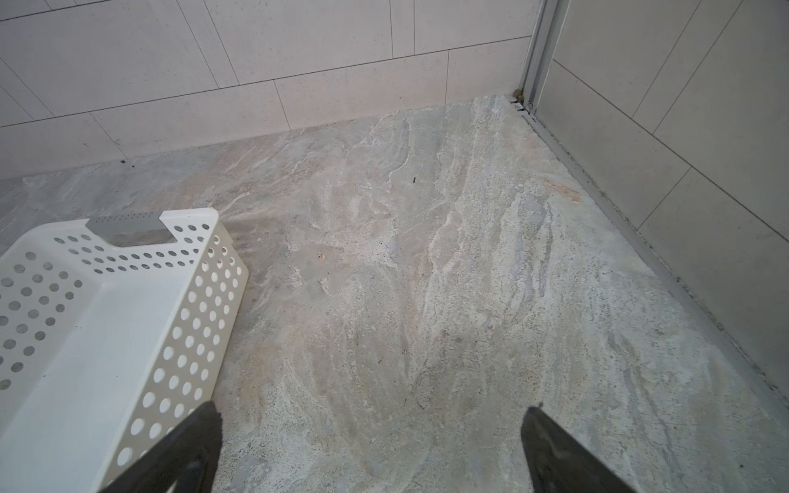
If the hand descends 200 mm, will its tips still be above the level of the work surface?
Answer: no
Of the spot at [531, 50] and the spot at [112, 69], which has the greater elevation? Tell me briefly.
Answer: The spot at [112, 69] is higher.
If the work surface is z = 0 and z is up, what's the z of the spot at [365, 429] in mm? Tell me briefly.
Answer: Its height is 0 mm.
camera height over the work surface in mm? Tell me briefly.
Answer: The camera is at 251 mm.
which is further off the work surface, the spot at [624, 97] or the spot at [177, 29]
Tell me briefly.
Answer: The spot at [177, 29] is higher.
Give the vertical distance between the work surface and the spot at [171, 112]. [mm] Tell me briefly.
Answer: It's 47 mm up.
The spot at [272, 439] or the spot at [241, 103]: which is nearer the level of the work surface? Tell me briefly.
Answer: It's the spot at [272, 439].
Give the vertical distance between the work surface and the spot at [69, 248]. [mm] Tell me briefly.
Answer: It's 57 mm up.
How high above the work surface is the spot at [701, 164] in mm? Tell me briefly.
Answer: Its height is 50 mm.
